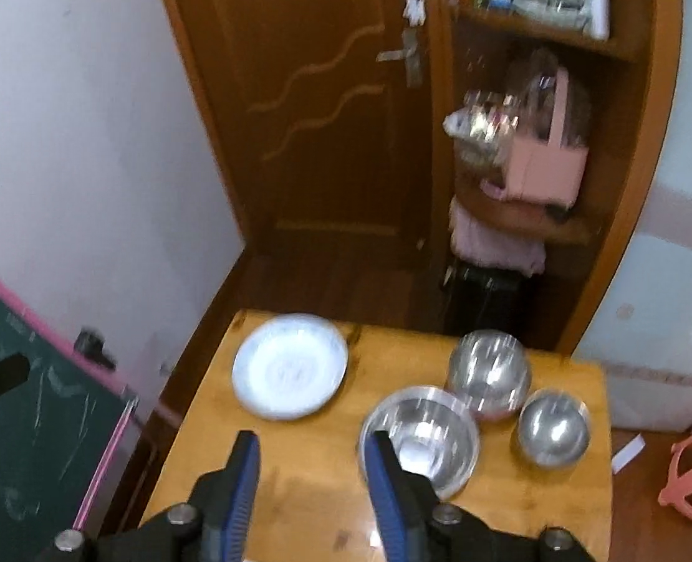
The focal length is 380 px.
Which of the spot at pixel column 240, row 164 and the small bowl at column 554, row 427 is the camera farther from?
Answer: the spot at pixel column 240, row 164
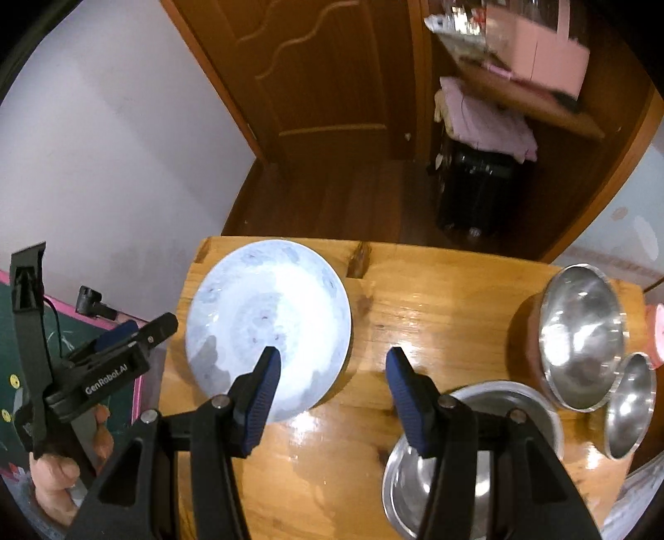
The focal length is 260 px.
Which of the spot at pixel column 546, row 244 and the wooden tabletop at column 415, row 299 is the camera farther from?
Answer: the spot at pixel column 546, row 244
